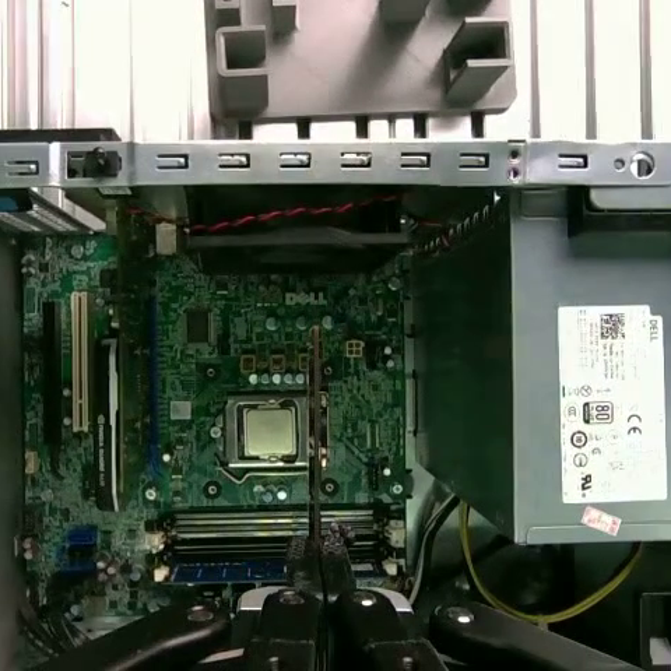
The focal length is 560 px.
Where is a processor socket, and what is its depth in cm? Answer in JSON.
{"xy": [266, 429], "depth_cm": 35.1}
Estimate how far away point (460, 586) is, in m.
0.366
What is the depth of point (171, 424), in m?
0.354
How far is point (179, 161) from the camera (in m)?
0.198
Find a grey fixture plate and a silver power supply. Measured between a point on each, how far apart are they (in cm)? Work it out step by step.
Grey fixture plate: pixel (355, 56), depth ≈ 37.0 cm
Silver power supply: pixel (562, 364), depth ≈ 21.7 cm
Gap in the image plane ≈ 21.0 cm
Depth gap = 37.0 − 21.7 = 15.3 cm
Straight-line distance = √(gap in the image plane² + depth gap²) = √(21.0² + 15.3²) = 26.0 cm
